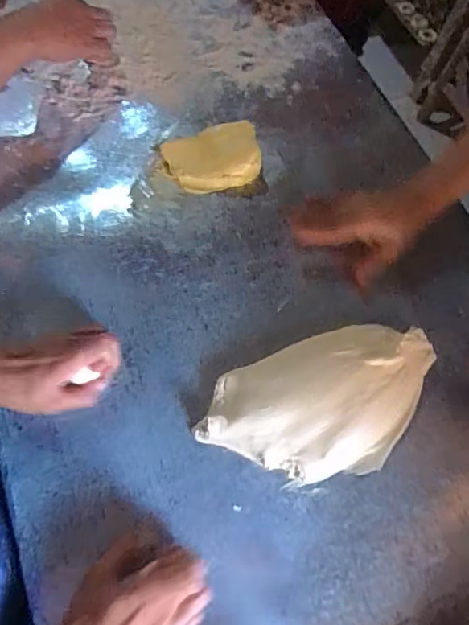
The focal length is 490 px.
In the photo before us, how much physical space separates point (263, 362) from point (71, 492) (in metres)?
0.226

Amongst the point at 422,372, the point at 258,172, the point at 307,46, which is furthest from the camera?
the point at 307,46

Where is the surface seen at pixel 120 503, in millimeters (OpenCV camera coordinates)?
(-110, 181, 498)

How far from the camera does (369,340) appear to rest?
0.542m

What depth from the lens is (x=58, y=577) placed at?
46.9 centimetres

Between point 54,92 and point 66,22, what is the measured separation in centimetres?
9.8

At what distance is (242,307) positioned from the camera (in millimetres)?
575

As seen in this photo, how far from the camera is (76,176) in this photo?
62.3cm

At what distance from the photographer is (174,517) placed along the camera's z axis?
498 mm

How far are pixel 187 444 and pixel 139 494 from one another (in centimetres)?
6.4

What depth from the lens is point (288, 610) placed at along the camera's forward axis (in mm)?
480

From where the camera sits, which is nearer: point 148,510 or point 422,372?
point 148,510

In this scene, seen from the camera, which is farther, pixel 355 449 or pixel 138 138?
pixel 138 138

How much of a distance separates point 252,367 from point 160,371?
0.100 metres

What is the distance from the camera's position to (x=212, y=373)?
1.789ft

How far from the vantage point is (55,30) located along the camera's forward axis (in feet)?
2.095

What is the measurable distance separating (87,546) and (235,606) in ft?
0.478

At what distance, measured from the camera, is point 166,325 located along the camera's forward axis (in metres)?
0.559

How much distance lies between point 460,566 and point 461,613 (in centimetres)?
3.7

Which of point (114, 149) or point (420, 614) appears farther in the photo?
point (114, 149)

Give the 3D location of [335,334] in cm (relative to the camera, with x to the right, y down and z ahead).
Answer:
(11.3, 2.1, 55.0)

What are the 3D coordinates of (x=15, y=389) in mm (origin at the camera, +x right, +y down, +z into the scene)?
(-208, 70, 475)

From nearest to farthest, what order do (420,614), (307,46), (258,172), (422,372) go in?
(420,614) → (422,372) → (258,172) → (307,46)
